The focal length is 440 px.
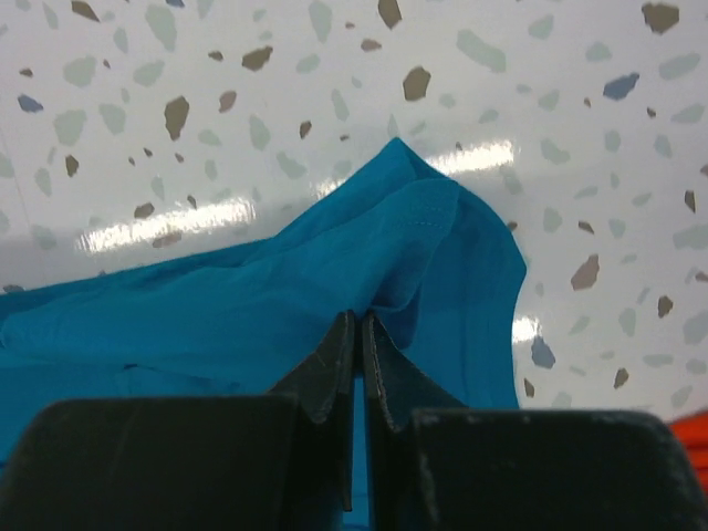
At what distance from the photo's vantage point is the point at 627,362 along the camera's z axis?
10.13 inches

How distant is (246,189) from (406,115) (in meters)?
0.10

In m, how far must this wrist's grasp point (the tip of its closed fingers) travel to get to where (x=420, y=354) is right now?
0.12

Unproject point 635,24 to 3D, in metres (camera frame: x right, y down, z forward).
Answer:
(0.145, -0.132, 0.229)

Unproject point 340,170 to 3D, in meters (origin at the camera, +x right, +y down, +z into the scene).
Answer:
(-0.013, -0.059, 0.251)

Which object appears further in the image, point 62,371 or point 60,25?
point 62,371

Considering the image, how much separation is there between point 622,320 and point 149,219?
289 mm

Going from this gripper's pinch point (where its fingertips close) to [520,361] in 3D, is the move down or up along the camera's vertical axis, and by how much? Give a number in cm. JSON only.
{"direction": "down", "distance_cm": 3.6}

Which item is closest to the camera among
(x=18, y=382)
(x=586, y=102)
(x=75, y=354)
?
(x=586, y=102)

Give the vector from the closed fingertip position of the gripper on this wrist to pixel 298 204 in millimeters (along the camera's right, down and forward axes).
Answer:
(-37, -58, 107)

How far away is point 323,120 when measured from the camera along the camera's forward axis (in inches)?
9.75

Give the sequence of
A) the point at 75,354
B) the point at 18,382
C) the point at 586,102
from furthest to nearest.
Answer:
1. the point at 18,382
2. the point at 75,354
3. the point at 586,102

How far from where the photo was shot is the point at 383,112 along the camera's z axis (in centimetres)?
24.5

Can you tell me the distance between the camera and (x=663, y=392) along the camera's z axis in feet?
0.85

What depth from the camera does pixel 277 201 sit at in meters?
0.26

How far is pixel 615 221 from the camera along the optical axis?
24.5 centimetres

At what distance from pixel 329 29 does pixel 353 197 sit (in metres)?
0.10

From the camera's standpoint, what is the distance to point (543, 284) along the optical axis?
254mm

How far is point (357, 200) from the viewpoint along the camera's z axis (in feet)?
0.79

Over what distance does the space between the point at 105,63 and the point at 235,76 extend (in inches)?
3.06

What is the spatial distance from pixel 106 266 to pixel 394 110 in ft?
0.66

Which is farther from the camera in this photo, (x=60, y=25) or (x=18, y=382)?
(x=18, y=382)

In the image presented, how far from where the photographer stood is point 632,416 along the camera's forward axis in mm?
33

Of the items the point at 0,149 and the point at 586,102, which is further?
the point at 0,149

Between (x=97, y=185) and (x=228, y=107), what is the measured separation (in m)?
0.09

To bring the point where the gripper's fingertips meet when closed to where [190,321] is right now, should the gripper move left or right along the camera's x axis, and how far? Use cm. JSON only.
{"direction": "left", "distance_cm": 9.2}

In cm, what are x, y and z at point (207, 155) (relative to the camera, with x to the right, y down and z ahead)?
(-9.1, -6.9, 25.5)
